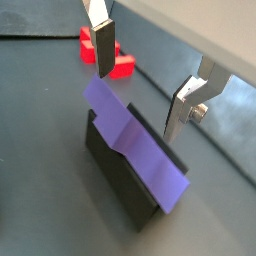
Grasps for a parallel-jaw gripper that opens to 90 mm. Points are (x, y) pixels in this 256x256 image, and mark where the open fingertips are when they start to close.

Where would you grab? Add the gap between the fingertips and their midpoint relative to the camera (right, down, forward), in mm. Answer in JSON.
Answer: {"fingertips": [[84, 151], [144, 122]], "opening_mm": 82, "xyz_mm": [-6, 5, 170]}

